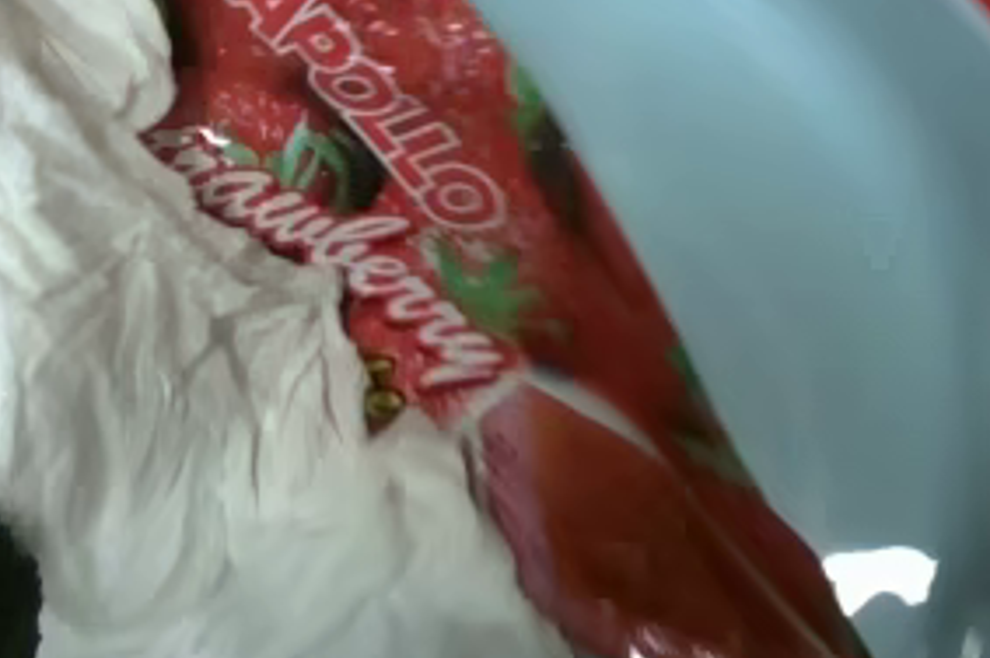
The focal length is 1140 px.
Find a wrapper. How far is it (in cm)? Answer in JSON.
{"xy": [358, 134], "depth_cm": 10.6}
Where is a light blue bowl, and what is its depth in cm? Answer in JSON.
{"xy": [802, 106], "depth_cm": 14.7}
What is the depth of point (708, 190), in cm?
14.6
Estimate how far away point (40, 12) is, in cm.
10.1
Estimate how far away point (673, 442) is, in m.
0.116
